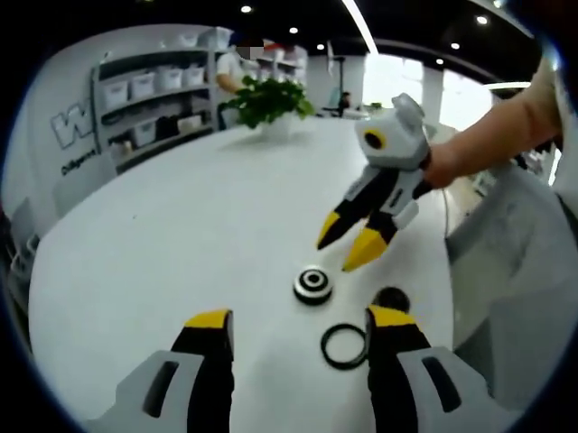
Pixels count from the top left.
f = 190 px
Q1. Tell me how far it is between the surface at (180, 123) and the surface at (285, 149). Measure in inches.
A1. Around 75.5 inches.

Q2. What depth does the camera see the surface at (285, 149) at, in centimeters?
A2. Around 65.7 centimeters.

